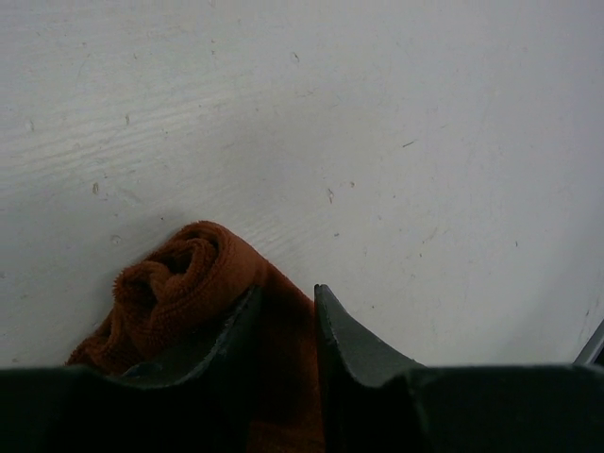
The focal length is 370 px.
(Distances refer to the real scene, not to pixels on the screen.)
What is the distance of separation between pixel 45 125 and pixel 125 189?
30 mm

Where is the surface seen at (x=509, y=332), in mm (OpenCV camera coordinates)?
(158, 81, 287)

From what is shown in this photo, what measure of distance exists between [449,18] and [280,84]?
0.437ft

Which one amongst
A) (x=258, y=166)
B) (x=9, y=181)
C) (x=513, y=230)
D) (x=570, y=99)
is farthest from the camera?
(x=570, y=99)

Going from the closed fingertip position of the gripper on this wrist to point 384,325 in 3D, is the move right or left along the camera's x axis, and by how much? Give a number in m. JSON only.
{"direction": "right", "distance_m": 0.052}

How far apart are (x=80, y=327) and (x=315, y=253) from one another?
101mm

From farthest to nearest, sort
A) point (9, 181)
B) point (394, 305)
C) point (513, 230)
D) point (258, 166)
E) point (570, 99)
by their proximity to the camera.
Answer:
point (570, 99) → point (513, 230) → point (394, 305) → point (258, 166) → point (9, 181)

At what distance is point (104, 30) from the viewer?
12.5 cm

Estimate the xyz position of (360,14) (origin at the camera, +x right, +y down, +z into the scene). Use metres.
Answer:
(0.027, -0.109, 0.185)

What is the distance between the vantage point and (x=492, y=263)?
267 mm

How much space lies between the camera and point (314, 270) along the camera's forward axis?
0.179 meters

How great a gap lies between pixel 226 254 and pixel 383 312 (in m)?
0.113

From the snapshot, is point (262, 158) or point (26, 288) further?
point (262, 158)

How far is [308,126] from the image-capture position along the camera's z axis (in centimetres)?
17.2

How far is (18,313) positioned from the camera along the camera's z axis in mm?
116

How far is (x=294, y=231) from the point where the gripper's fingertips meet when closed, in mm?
33

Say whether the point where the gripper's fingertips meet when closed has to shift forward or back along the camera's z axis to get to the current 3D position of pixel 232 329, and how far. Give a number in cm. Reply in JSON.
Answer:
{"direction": "back", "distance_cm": 5.2}

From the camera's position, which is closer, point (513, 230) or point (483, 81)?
point (483, 81)

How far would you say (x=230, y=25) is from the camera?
0.488ft

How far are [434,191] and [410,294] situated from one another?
0.213ft

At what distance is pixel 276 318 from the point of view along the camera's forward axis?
0.153m

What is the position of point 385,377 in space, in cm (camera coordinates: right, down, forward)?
(1.3, 2.6, 6.3)

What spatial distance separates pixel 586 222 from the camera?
356 mm

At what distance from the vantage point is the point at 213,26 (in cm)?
14.5

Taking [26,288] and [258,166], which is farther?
[258,166]

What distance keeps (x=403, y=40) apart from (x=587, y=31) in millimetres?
247

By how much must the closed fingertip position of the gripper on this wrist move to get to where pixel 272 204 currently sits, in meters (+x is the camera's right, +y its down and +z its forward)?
(-0.008, -0.036, 0.016)
